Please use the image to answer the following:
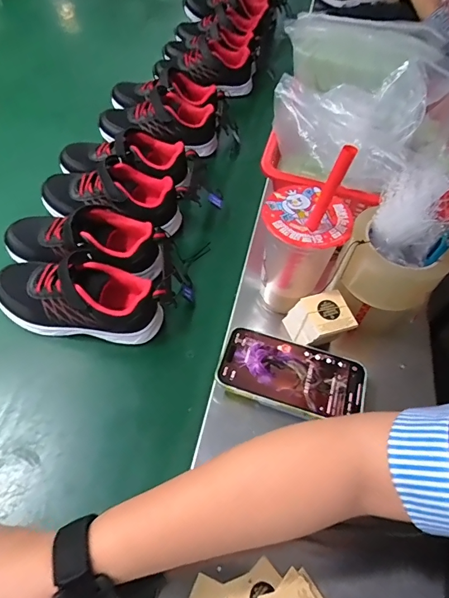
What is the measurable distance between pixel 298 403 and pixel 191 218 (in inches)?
12.57

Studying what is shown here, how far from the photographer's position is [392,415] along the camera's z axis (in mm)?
273

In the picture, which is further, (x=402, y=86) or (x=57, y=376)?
(x=402, y=86)

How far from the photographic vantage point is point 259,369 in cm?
41.7

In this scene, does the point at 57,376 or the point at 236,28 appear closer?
the point at 57,376

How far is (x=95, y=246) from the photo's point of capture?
1.558 ft

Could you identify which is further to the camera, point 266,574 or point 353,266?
point 353,266

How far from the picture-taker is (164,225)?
1.824ft

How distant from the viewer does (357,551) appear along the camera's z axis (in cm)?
39.3

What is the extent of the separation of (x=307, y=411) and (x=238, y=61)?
662mm

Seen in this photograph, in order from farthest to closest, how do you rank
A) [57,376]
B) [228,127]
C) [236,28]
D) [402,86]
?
[236,28] > [228,127] > [402,86] > [57,376]

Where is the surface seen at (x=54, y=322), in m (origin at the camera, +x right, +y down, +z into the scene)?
(-0.190, 0.026, 0.453)

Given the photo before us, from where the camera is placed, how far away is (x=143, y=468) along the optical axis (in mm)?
413

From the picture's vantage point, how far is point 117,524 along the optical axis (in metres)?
0.265

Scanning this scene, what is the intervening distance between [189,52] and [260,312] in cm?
55.5

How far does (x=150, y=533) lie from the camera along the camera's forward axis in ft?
0.857

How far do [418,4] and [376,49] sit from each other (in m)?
0.532

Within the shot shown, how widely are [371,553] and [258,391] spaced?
0.610 feet

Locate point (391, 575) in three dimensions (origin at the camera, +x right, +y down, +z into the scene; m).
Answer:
(0.156, 0.259, 0.379)

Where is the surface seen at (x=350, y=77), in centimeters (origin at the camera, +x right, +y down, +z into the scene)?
(18.0, -31.5, 57.6)

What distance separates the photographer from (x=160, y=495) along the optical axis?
27.6 cm

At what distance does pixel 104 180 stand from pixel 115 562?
0.429 m

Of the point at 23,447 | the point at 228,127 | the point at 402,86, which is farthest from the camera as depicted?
the point at 228,127
